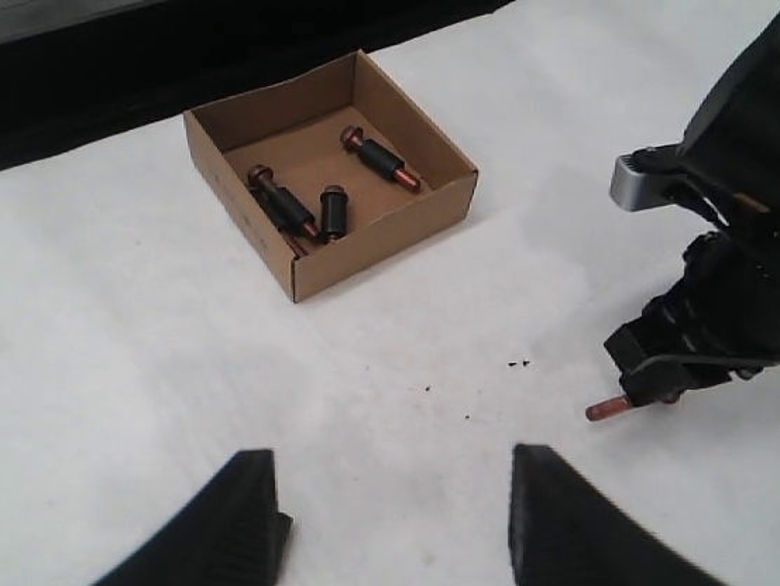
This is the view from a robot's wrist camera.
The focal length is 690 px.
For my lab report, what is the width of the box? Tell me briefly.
The span of the box from edge to edge is 157 millimeters.

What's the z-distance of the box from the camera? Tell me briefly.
The box is at a depth of 452 millimeters.

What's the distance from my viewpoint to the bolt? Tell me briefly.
The bolt is at a depth of 416 millimeters.

